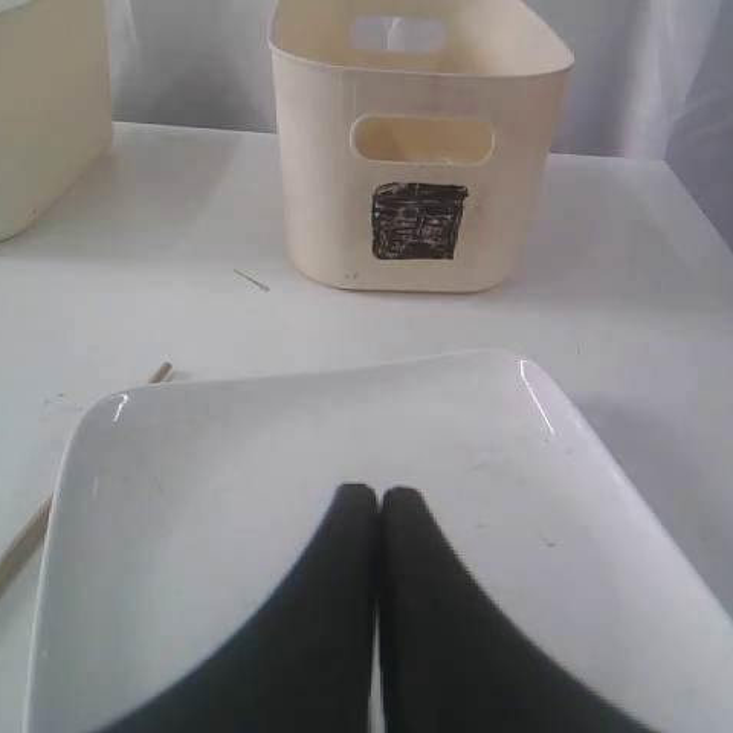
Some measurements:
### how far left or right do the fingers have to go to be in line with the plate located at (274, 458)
left: 0.047m

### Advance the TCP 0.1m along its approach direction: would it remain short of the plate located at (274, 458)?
yes

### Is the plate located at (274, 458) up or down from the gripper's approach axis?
down

